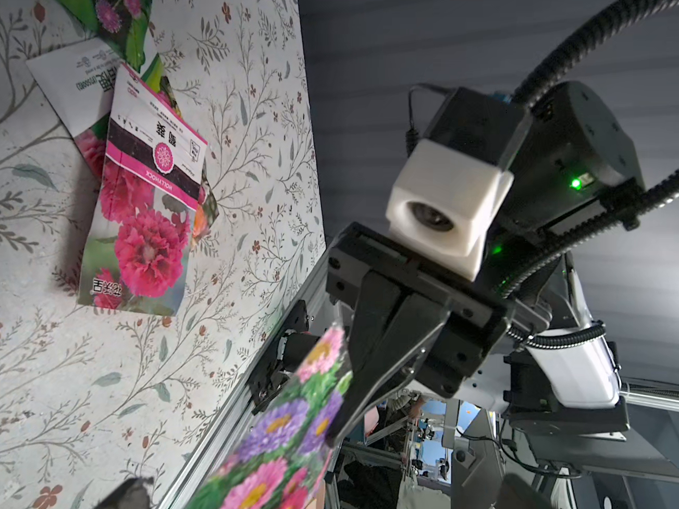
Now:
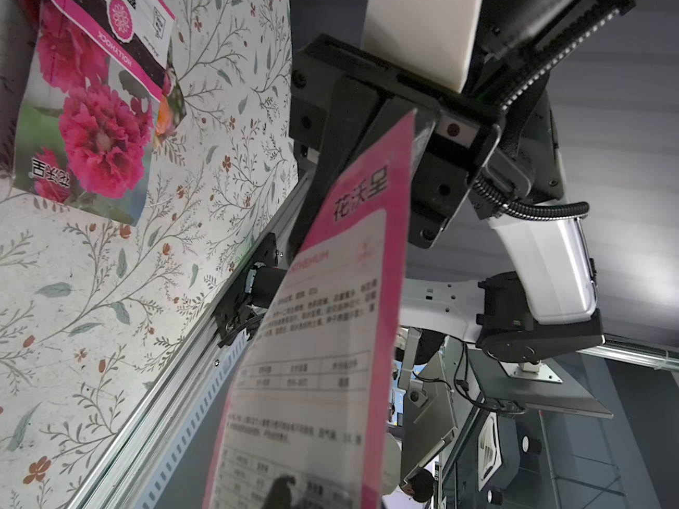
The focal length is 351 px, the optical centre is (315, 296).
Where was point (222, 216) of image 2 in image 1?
[253, 293]
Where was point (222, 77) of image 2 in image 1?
[250, 177]
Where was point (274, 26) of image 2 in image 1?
[295, 124]
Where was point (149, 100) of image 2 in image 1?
[186, 211]
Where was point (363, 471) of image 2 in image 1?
moved
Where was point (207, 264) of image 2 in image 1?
[240, 338]
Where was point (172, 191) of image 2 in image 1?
[207, 280]
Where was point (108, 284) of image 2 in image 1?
[151, 368]
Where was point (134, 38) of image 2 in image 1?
[174, 168]
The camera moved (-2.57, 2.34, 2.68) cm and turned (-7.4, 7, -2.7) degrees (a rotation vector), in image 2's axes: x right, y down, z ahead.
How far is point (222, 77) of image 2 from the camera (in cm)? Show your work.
Same point in image 1: (250, 177)
Lens distortion: small, but non-square pixels can throw off triangulation
Depth by eye ≈ 39.5 cm
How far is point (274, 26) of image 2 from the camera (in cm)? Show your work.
Same point in image 1: (295, 124)
Lens distortion: small, but non-square pixels can throw off triangulation
Depth by eye ≈ 49.4 cm
